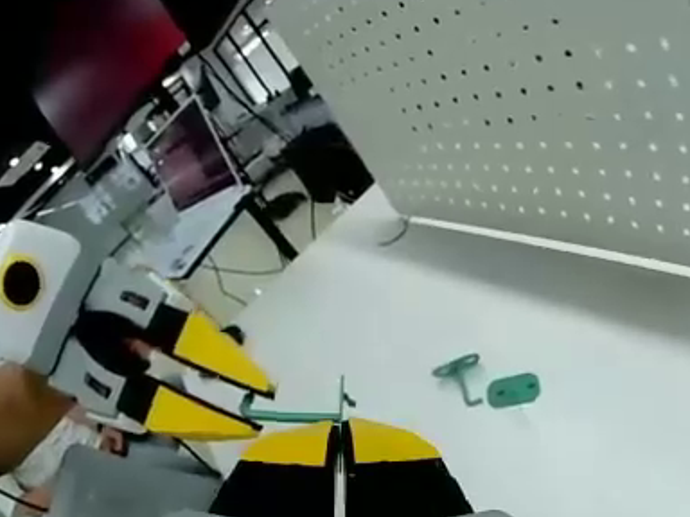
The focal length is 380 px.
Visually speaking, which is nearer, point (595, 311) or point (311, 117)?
point (595, 311)

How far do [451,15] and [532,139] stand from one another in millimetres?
125

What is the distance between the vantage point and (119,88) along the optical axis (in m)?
0.624

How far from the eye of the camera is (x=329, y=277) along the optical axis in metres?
0.577

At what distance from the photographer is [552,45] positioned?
0.208 metres

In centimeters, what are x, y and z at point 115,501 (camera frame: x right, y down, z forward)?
(-21.1, 23.0, 25.2)

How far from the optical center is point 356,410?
357 millimetres

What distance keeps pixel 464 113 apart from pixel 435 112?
0.036 meters

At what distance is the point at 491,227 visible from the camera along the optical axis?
42.7 centimetres

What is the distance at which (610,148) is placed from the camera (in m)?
0.231

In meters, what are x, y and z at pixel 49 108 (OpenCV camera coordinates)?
(-0.796, -0.396, 0.733)

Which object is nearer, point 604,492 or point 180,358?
point 180,358

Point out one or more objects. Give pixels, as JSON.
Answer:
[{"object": "white perforated mounting board", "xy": [658, 70]}]

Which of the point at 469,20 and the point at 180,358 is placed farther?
the point at 469,20

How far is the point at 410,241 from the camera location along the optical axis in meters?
0.529

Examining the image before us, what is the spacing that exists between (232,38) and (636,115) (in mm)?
6581

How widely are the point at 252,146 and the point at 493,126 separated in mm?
4874

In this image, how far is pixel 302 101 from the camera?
2.746m
